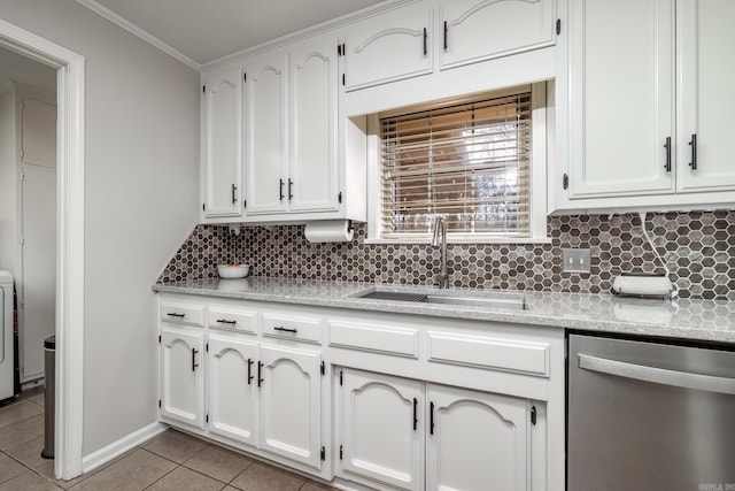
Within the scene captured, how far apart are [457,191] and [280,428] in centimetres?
164

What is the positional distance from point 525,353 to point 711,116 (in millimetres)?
1111

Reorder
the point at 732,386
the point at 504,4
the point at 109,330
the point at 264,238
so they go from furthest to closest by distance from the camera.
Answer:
the point at 264,238
the point at 109,330
the point at 504,4
the point at 732,386

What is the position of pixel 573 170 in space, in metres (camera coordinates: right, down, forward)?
(0.88, -0.32, 1.39)

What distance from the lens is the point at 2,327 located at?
8.22ft

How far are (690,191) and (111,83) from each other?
2.85 m

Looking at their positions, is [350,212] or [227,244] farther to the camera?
[227,244]

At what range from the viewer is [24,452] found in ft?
6.15

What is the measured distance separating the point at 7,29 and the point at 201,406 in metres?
2.05

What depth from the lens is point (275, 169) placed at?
2092 millimetres

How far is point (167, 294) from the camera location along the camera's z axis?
2.08 meters

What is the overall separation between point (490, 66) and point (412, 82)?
1.24ft

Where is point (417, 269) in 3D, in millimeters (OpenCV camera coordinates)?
(306, 148, 2010)

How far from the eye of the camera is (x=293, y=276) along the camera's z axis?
7.92 ft

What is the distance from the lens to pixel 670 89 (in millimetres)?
1261

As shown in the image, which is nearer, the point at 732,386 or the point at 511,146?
the point at 732,386

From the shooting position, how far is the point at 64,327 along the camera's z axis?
168 centimetres

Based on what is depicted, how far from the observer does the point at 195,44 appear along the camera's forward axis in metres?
2.13

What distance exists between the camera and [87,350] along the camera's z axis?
69.2 inches

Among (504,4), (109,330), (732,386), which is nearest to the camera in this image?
(732,386)

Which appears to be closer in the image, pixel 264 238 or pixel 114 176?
pixel 114 176

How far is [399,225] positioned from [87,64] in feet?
6.38

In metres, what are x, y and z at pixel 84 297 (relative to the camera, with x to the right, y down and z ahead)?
(-1.50, 0.27, 1.74)
